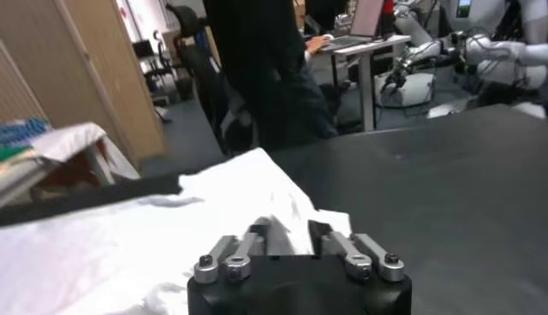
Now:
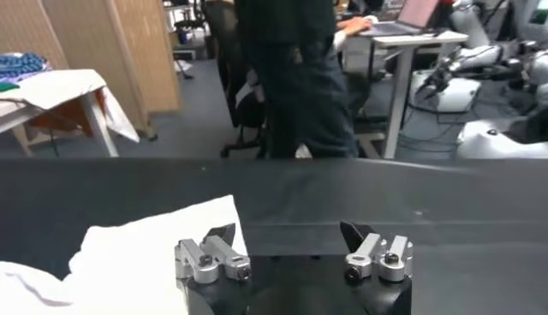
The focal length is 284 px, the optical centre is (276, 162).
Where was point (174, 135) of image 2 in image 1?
[166, 175]
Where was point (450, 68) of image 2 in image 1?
[404, 65]
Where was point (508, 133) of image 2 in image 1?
[465, 110]
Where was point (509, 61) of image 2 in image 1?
[448, 49]
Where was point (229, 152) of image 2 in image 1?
hidden
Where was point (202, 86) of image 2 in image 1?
[182, 127]
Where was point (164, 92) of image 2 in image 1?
[149, 138]
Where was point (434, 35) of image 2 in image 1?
[383, 40]
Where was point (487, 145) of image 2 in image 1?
hidden
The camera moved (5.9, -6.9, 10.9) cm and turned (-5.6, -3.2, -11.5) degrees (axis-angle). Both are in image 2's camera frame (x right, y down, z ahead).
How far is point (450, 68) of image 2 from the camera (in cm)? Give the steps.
Same point in image 1: (404, 65)
Lens distortion: small
Corrected for the turn = (404, 65) rotated by (5.6, 3.2, 11.5) degrees = (449, 61)
Parallax in y = 61 - 68 = -7 px, too small to triangulate
Depth ≈ 157.4 cm
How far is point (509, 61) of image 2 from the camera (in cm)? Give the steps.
Same point in image 1: (448, 49)
Lens distortion: small
Corrected for the turn = (448, 49) rotated by (5.6, 3.2, 11.5) degrees = (502, 52)
Parallax in y = 52 - 61 = -9 px, too small to triangulate
Depth ≈ 103.1 cm
